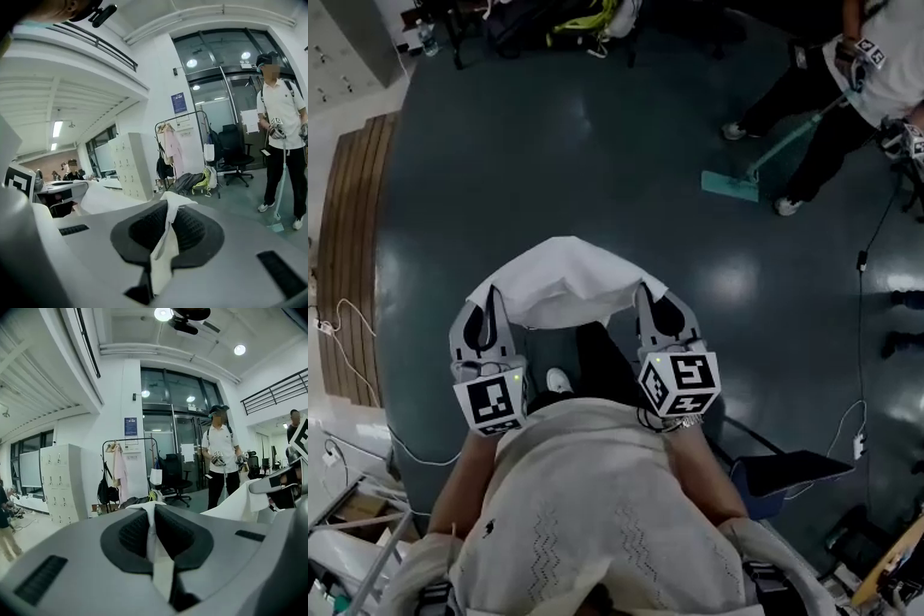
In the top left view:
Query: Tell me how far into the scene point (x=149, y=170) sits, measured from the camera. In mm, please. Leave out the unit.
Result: 2701
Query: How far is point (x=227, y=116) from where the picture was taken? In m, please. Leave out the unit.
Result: 1.683
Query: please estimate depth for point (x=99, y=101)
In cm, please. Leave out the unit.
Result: 218.7
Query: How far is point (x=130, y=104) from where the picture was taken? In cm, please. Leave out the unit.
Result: 248.8
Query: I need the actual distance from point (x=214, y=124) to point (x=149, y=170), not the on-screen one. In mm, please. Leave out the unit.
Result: 2189
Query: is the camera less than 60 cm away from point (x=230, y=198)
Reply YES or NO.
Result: NO.
